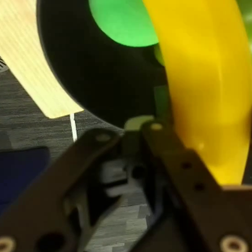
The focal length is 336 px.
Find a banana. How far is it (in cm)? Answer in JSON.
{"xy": [203, 26], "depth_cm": 13.3}
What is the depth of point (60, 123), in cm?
151.6
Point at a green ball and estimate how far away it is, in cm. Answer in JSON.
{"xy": [120, 2], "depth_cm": 21.3}
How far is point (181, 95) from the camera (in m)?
0.142
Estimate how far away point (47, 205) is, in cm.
8.6
